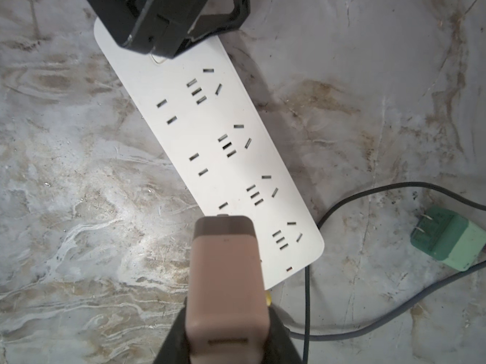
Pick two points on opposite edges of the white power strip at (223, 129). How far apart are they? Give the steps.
True size ≈ 7.4 cm
Edge pixels: (172, 161), (255, 110)
Apparent size = sqrt((255 - 172)^2 + (161 - 110)^2) = 97 px
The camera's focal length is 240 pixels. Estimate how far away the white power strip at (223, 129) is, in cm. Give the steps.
Depth = focal length * true size / apparent size = 240 * 7.4 / 97 = 18.3 cm
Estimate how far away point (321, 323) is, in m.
0.250
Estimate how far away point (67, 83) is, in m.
0.193
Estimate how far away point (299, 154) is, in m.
0.214
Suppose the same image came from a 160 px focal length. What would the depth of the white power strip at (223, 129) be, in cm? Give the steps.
Depth = focal length * true size / apparent size = 160 * 7.4 / 97 = 12.2 cm
